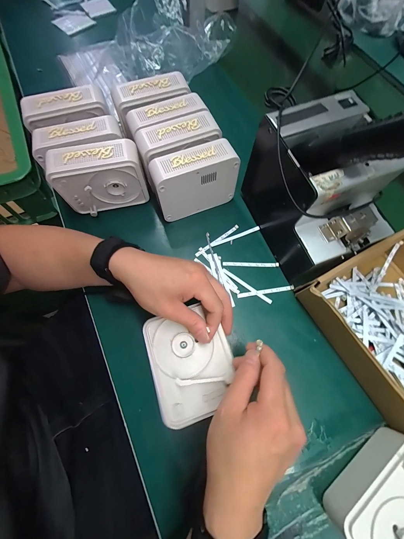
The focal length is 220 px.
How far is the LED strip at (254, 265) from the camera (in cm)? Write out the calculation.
Edge pixels: (222, 264), (278, 265)
Actual size ~ 9.1 cm
Size in pixels = sqrt((278 - 222)**2 + (265 - 264)**2) = 56 px
Depth = focal length * actual size / size in pixels = 220 * 9.1 / 56 = 35.8 cm
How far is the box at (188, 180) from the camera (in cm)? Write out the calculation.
Edge pixels: (152, 188), (240, 159)
Actual size ~ 14.4 cm
Size in pixels = sqrt((240 - 152)**2 + (188 - 159)**2) = 93 px
Depth = focal length * actual size / size in pixels = 220 * 14.4 / 93 = 34.1 cm
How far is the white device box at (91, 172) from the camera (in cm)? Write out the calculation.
Edge pixels: (46, 180), (141, 164)
Actual size ~ 14.8 cm
Size in pixels = sqrt((141 - 46)**2 + (180 - 164)**2) = 96 px
Depth = focal length * actual size / size in pixels = 220 * 14.8 / 96 = 33.9 cm
